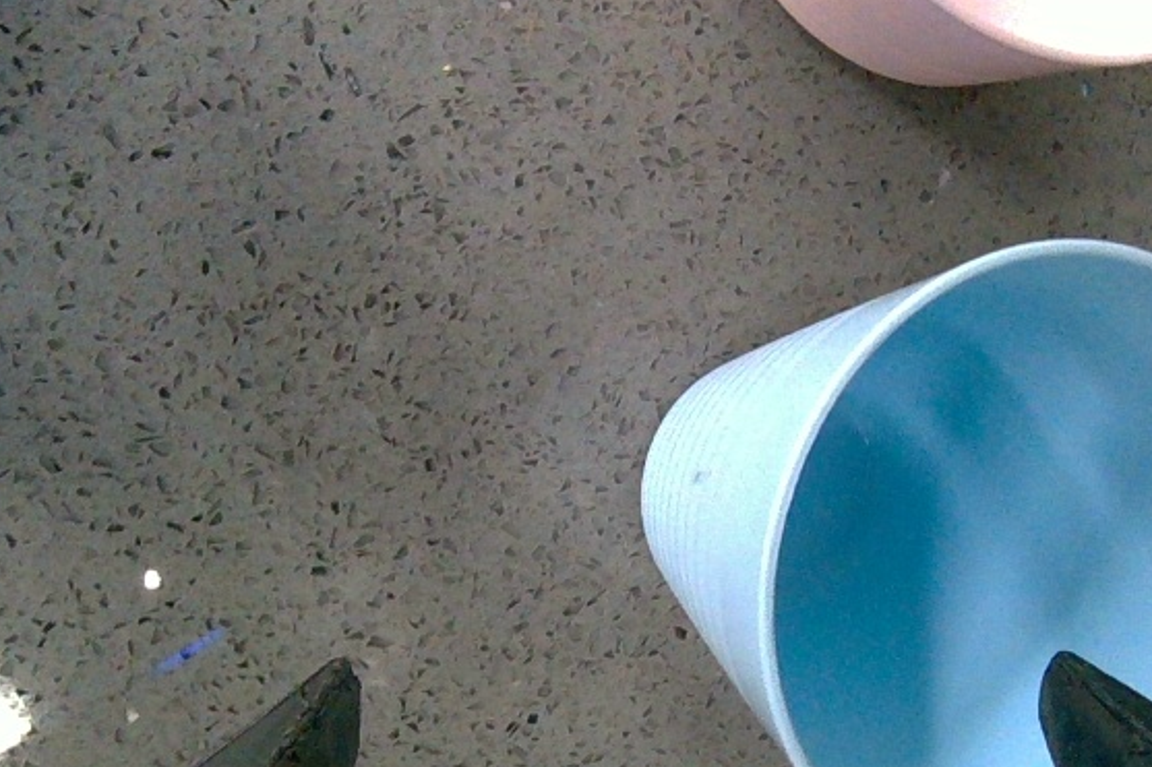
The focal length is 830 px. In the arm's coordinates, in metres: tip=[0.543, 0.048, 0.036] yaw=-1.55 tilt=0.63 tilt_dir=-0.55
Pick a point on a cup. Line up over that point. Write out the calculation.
Cup: at (958, 546)
Spot straight below the gripper: (694, 678)
Error right in the picture ≈ 0.069 m
Error up in the picture ≈ 0.013 m
Picture right, in the arm's axes = (cos(yaw), sin(yaw)) = (cos(-1.55), sin(-1.55)) = (0.021, -1.000)
Picture up, in the arm's axes = (-sin(yaw), cos(yaw)) = (1.000, 0.021)
Move = error right × picture right + error up × picture up = 0.069 × (0.021, -1.000) + 0.013 × (1.000, 0.021) = (0.014, -0.069) m
New position = tip + move = (0.543, 0.048) + (0.014, -0.069) = (0.557, -0.021) m
Length of the move = √(0.014² + (-0.069)²) = 0.070 m
Lined up before the move (within 0.02 m)? 0.070 ≥ 0.02, so no
